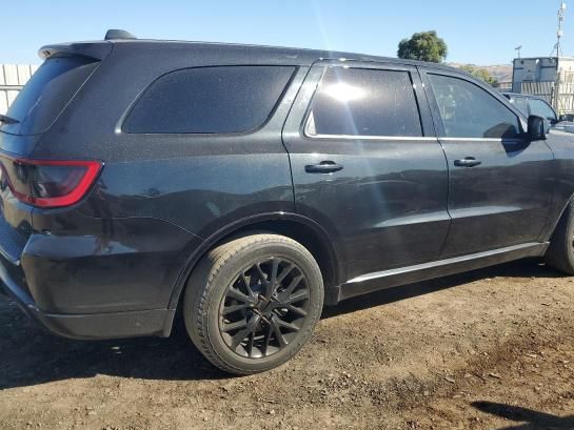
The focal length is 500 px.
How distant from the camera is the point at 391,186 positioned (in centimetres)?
328

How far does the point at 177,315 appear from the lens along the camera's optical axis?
351 centimetres

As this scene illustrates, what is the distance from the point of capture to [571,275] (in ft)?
14.9

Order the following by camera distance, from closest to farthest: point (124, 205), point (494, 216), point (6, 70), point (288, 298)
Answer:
point (124, 205) < point (288, 298) < point (494, 216) < point (6, 70)

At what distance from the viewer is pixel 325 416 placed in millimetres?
2556

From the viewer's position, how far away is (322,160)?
9.93ft

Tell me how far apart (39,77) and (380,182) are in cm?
214

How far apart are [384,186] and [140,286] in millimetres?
1624

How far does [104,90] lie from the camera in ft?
8.49

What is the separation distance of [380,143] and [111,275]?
6.07 ft

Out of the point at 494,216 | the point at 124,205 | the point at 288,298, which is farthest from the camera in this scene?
the point at 494,216

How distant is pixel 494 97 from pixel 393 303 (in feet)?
6.01

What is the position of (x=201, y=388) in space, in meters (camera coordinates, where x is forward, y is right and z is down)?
(2.84, -0.47, 0.96)

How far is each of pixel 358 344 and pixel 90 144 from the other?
204cm

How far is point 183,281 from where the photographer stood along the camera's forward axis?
8.92ft

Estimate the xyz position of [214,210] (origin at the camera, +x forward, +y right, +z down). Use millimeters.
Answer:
(2686, -385, -23)

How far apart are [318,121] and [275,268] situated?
0.95 meters

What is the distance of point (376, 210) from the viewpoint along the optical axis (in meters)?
3.23

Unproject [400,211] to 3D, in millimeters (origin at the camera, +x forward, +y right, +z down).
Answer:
(3343, 762, -22)

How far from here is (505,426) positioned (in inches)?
96.1

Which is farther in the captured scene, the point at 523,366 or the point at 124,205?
the point at 523,366

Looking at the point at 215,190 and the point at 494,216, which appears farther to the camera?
the point at 494,216

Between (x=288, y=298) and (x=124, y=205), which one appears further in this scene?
(x=288, y=298)
